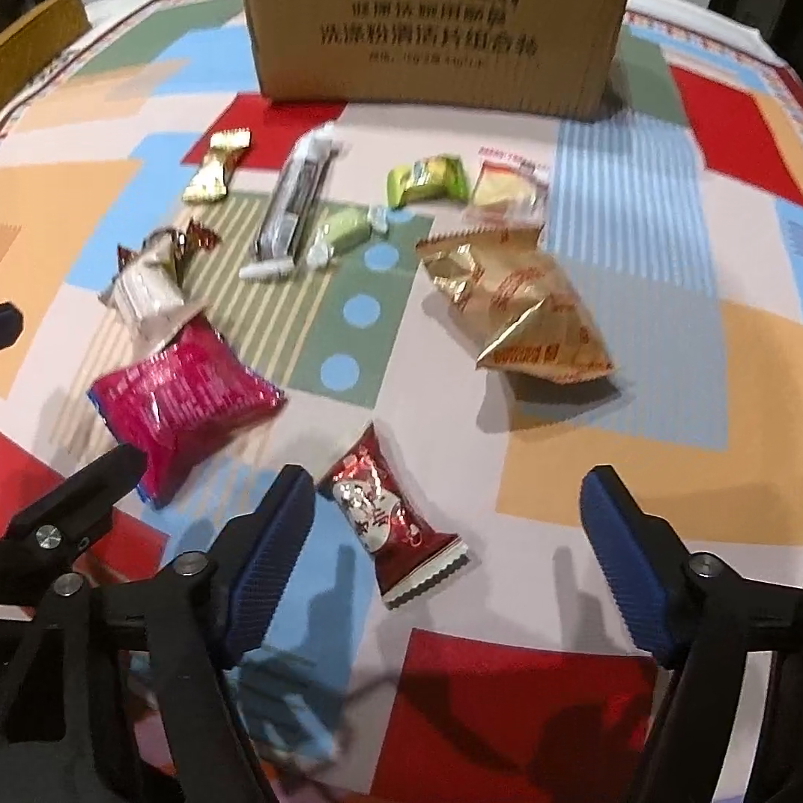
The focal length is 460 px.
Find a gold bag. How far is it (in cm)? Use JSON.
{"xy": [516, 302], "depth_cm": 16.7}
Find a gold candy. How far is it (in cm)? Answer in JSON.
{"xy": [216, 167], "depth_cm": 24.2}
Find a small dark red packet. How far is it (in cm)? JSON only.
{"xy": [389, 511], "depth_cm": 14.8}
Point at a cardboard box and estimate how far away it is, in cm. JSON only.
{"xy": [434, 2], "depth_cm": 21.2}
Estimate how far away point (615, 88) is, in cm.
31.6
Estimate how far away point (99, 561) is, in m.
0.14
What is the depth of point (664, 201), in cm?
25.2
